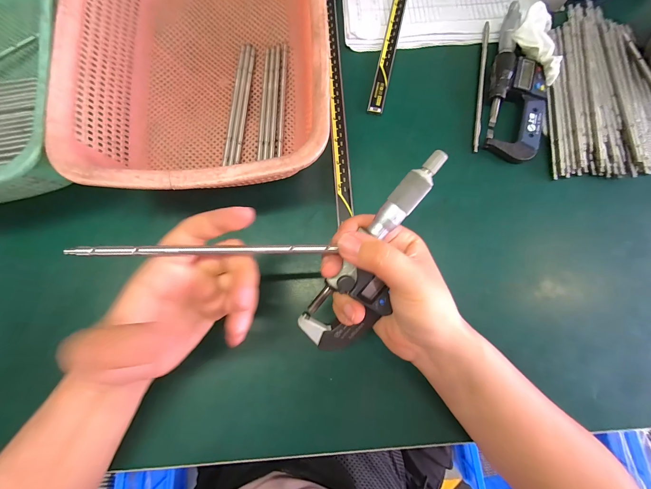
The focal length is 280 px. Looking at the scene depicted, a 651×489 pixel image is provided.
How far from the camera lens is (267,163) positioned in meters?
0.21

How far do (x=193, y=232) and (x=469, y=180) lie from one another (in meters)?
0.26

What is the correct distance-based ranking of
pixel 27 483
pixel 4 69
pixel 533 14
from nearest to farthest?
pixel 27 483 < pixel 533 14 < pixel 4 69

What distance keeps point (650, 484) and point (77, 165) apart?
1109mm

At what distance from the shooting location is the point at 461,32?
1.030 ft

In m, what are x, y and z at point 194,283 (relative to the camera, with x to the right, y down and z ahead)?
(-0.087, 0.026, 0.183)

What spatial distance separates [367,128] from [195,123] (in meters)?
0.18

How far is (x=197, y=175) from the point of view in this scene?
0.21 m

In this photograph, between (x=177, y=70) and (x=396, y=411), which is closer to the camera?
(x=396, y=411)

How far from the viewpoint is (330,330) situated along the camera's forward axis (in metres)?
0.21

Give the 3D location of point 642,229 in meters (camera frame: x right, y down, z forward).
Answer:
(0.299, -0.015, 0.261)

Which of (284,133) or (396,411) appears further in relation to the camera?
(284,133)

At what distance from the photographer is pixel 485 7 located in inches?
12.53

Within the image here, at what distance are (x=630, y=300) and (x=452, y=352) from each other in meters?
0.21

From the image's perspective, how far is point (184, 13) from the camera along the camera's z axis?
31.3 centimetres

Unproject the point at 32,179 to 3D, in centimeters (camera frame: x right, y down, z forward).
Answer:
(-26.2, -5.8, 24.7)

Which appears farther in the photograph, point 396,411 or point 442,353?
point 396,411

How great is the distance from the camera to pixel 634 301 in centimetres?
25.0

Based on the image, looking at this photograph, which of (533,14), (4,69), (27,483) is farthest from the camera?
(4,69)

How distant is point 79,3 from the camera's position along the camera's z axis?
0.24m

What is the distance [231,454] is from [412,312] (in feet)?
0.64

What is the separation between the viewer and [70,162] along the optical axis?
20.8cm

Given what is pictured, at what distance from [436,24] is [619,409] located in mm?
416
